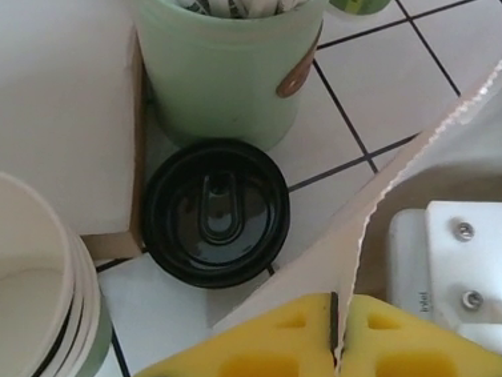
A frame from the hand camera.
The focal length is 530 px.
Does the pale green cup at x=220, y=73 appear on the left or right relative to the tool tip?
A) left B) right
A) left
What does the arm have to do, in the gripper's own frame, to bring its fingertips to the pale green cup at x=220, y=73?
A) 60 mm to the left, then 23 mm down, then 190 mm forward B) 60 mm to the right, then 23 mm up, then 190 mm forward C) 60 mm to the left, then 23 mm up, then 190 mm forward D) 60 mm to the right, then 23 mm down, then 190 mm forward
A) 60 mm to the left, then 23 mm down, then 190 mm forward
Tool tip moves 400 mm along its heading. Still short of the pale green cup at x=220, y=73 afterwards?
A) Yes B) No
B) No
